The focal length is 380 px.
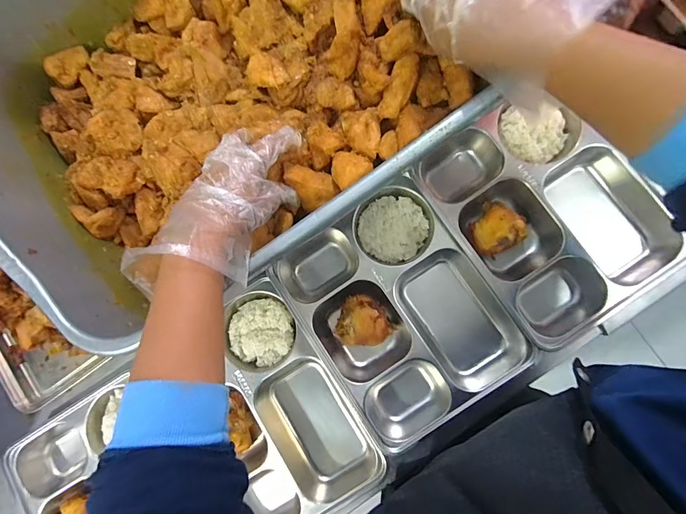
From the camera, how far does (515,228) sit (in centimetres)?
45.4

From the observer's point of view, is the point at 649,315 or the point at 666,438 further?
the point at 649,315

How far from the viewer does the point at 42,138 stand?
1.699 feet

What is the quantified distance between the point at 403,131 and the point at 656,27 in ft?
1.25

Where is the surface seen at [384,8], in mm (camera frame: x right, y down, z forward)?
(47, -281, 428)

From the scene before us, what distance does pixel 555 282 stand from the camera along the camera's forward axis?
0.49 metres

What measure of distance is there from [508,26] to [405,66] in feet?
0.54

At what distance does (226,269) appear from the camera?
1.061ft

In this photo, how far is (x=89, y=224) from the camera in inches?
19.16

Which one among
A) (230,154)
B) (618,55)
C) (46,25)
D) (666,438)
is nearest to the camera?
(666,438)

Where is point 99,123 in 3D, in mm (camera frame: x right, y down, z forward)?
(-321, -177, 500)

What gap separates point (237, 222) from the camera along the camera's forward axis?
1.129 ft

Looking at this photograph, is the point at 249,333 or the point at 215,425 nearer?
the point at 215,425

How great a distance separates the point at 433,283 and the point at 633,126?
26.8 centimetres

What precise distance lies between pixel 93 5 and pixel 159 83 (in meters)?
0.12

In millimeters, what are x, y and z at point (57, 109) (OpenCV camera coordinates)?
(-390, -202, 517)

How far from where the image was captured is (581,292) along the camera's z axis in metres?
0.46

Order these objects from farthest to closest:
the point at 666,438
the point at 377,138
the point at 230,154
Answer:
the point at 377,138
the point at 230,154
the point at 666,438

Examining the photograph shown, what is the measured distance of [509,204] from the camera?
476mm

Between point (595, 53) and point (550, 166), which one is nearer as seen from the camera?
point (595, 53)

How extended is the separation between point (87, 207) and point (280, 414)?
1.237ft

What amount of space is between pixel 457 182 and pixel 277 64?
267mm

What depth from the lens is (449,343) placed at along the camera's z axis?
0.49 metres
